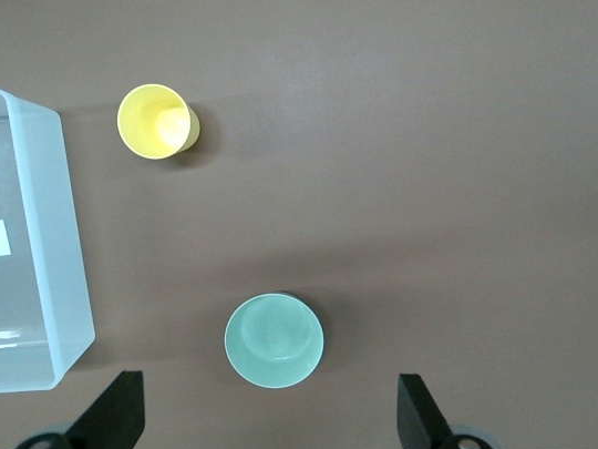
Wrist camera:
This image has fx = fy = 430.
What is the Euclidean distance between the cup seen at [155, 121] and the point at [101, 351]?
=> Roughly 31.9 cm.
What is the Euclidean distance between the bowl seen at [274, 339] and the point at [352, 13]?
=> Roughly 41.8 cm.
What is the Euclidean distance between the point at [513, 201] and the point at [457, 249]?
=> Roughly 9.1 cm.
